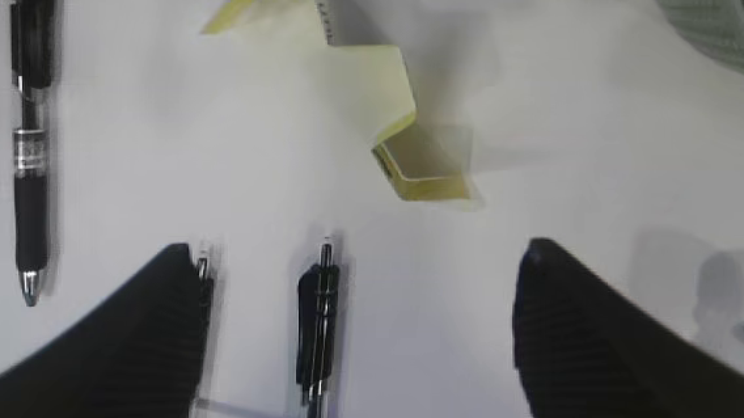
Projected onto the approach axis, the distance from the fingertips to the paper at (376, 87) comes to 129mm.
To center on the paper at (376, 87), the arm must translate right.
